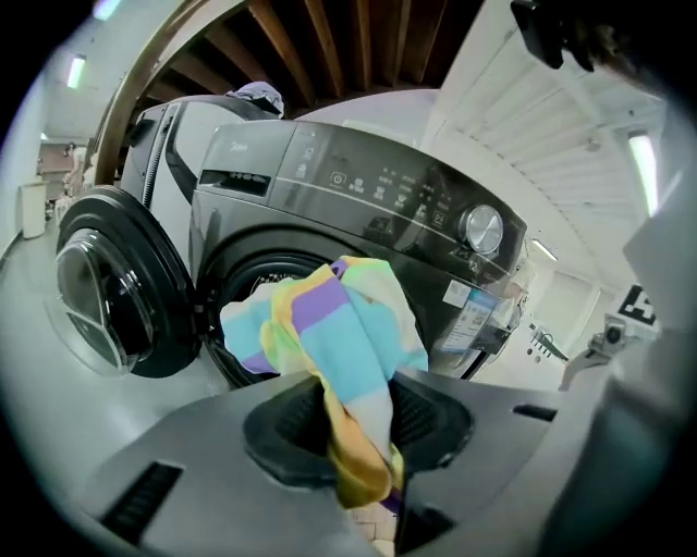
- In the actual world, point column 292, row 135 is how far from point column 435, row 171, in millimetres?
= 197
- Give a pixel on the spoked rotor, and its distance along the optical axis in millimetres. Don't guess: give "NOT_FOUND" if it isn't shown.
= NOT_FOUND
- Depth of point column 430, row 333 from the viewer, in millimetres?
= 234
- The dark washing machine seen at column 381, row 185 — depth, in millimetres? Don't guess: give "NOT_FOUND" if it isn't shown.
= 182
